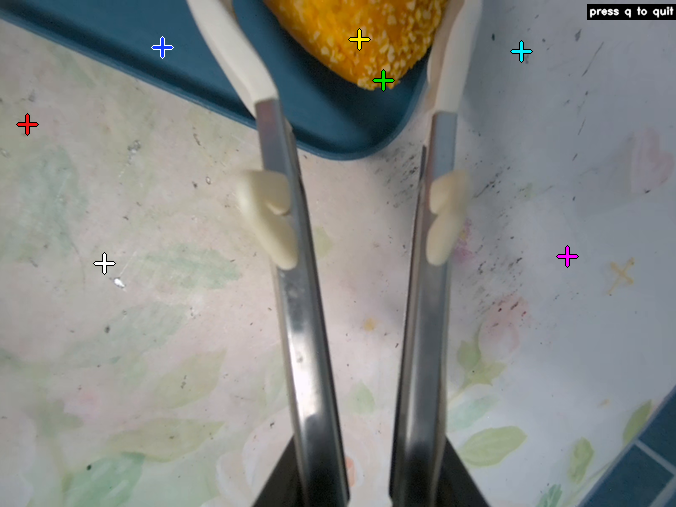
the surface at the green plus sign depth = 10.7 cm
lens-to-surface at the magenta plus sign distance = 16.8 cm
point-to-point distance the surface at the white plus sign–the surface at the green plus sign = 14.3 cm
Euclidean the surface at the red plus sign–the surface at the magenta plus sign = 27.6 cm
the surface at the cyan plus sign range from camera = 14.3 cm
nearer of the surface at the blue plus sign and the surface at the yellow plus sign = the surface at the yellow plus sign
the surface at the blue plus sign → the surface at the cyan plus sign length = 16.7 cm
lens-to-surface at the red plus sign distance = 12.9 cm
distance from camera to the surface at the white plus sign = 14.2 cm
